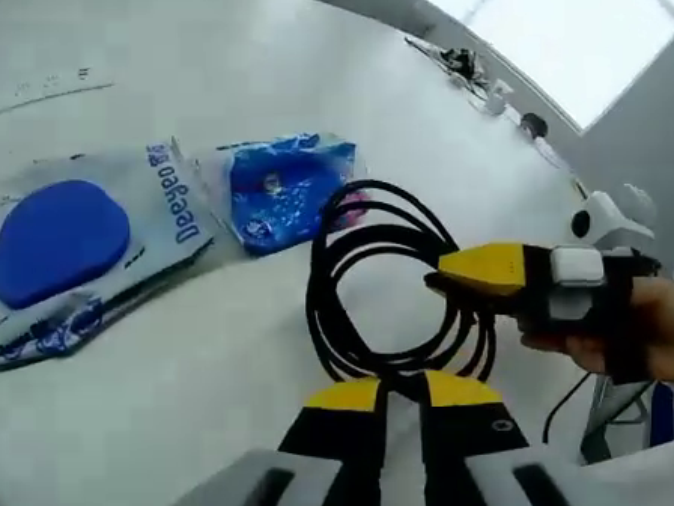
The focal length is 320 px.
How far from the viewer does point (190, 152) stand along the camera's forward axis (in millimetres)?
238

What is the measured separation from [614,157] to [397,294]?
6.547 ft

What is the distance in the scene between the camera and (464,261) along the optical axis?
0.16 metres

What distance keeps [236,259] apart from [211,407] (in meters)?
0.10

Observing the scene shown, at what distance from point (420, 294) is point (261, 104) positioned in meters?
0.26

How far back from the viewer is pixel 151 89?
0.26 m

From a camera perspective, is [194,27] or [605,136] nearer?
[194,27]

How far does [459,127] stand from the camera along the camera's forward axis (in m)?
0.59

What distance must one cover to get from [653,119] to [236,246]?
2179 millimetres

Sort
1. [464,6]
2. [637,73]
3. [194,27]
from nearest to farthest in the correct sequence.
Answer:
[194,27] < [637,73] < [464,6]

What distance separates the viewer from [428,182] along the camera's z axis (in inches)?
14.91

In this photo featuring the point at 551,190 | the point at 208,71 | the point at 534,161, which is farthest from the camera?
the point at 534,161

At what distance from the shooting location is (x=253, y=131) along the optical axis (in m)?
0.29

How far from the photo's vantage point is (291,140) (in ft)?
0.91

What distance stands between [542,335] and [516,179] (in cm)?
51.2

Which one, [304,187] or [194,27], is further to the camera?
[194,27]

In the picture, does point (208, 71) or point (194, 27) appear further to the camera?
point (194, 27)

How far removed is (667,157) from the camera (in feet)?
3.35

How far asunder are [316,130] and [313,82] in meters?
0.13

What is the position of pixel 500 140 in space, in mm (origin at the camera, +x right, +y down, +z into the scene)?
(411, -290, 700)

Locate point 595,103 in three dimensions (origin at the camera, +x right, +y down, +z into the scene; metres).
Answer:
(1.519, -0.917, 1.285)

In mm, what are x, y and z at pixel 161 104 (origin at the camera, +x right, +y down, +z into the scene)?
(-179, -136, 251)

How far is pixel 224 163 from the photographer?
0.641 ft
